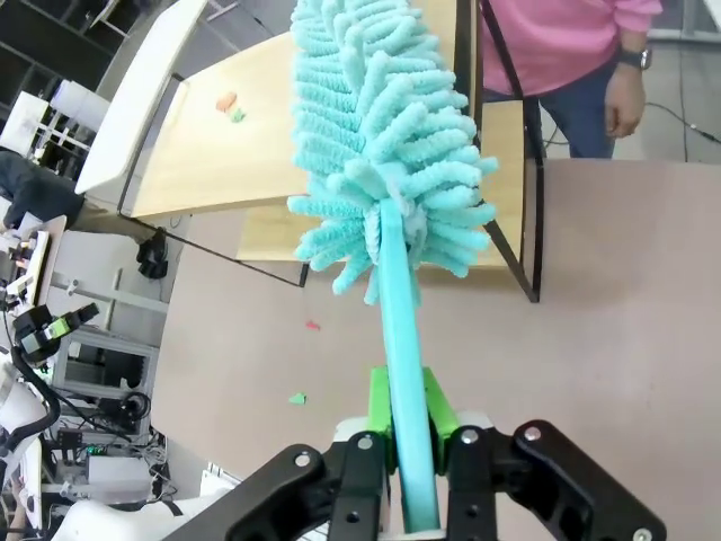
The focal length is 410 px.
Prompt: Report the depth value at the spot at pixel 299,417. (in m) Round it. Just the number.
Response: 0.64

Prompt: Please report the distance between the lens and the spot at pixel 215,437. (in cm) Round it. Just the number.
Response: 73

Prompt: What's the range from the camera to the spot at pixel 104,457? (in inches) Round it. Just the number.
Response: 70

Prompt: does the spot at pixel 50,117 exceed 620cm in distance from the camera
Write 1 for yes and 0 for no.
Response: 0

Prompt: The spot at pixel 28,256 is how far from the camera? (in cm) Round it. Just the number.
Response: 181

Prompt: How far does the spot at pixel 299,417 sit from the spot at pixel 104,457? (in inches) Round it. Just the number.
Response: 72

